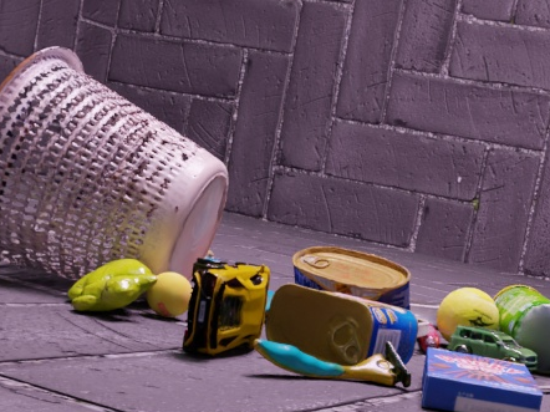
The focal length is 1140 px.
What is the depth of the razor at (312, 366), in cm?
85.2
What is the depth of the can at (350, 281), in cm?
128.2
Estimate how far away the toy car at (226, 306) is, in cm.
90.4
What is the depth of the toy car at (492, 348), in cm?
109.7
